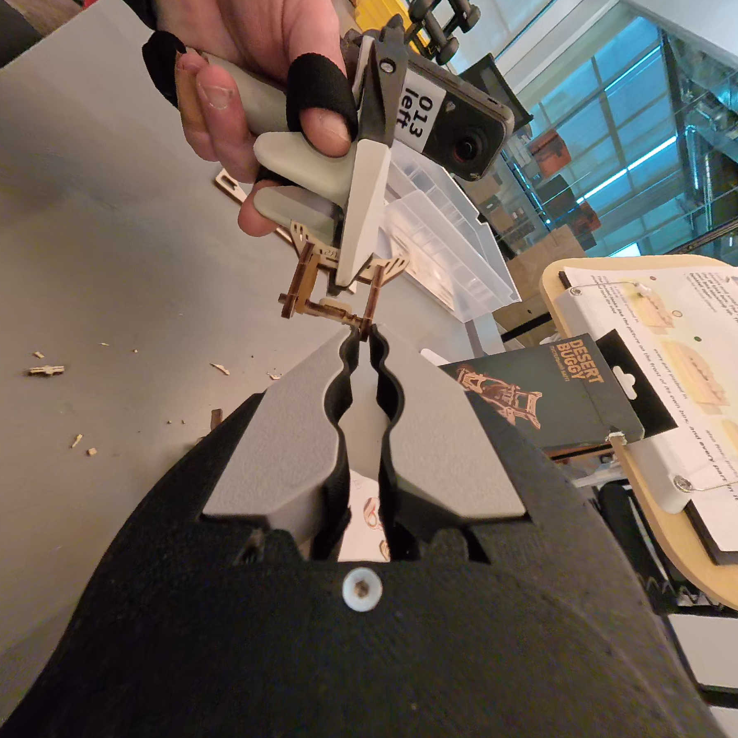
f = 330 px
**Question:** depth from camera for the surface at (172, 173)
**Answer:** 25.0 centimeters

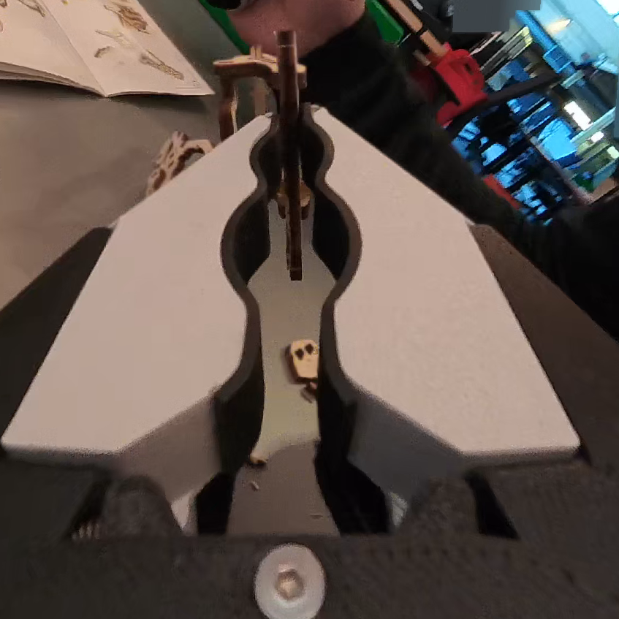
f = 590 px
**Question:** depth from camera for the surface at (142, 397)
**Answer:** 7.2 centimeters

